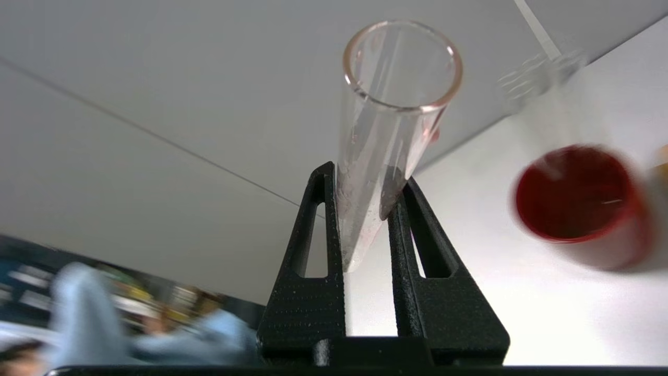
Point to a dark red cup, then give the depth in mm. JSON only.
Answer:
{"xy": [576, 201], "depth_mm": 292}

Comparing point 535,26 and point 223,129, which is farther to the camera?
point 223,129

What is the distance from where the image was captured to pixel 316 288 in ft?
0.26

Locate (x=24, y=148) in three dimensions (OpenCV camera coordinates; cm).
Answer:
(-44.5, -5.4, 48.5)

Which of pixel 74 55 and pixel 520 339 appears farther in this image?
pixel 74 55

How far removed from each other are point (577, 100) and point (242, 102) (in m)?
0.39

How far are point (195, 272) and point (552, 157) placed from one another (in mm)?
753

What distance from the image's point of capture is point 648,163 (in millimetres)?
296

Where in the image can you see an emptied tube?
(389,136)

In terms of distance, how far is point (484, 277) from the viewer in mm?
365

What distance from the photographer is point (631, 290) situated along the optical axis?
0.881 feet

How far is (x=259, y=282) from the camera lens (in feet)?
2.75

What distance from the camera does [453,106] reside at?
1.410ft

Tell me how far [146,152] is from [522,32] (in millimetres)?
511

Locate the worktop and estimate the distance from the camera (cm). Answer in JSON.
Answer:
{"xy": [522, 313], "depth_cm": 32.0}

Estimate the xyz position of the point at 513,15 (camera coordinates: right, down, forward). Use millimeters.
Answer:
(188, -175, 344)

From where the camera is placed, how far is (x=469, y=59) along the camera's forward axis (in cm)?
37.9

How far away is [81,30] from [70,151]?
210 millimetres

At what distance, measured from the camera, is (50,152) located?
49.3cm

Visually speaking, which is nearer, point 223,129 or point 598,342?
point 598,342
